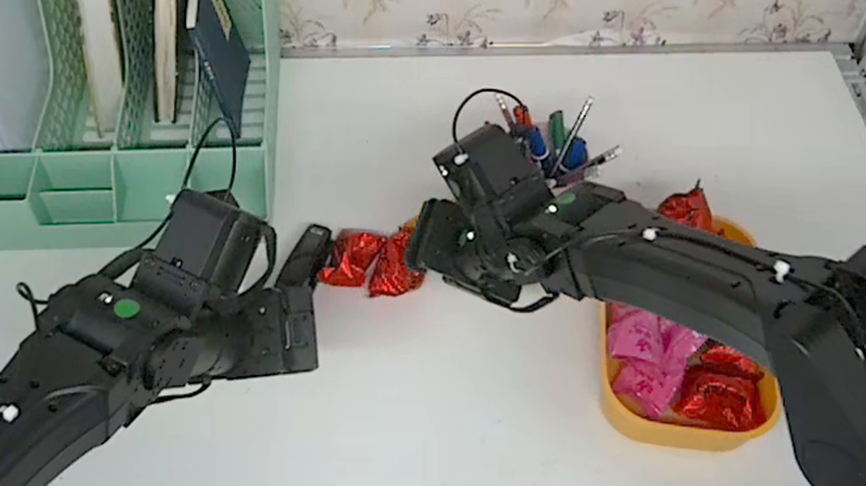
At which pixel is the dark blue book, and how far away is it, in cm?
(216, 37), 112.7 cm
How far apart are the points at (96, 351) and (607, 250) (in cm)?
33.3
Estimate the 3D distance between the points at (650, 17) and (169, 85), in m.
0.625
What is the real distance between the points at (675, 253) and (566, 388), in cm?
36.7
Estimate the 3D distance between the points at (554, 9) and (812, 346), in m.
0.798
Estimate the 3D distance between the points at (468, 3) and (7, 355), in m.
0.821
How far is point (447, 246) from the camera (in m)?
0.856
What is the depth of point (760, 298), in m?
0.547
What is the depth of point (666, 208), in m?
0.962
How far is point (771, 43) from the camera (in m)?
1.292
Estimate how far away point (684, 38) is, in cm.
127.5
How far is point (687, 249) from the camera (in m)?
0.612
